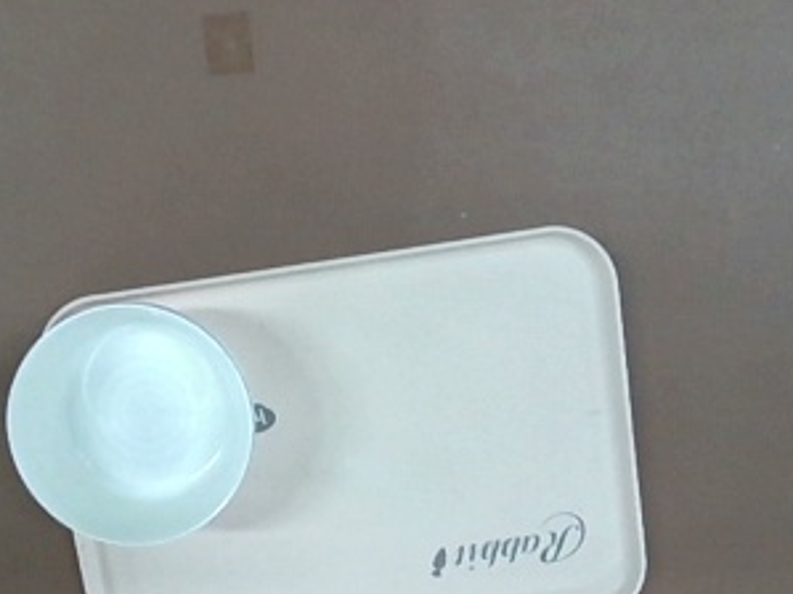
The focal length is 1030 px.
Confirm or deny: the white cup is wider than 0.056 meters. Answer yes or no.
Yes.
Depth to the cream rectangular tray, please.
About 0.558 meters.
Work out how far the cream rectangular tray at (468, 444) is from the white cup at (123, 422).
About 0.184 meters.
Depth reading at the white cup?
About 0.539 meters.
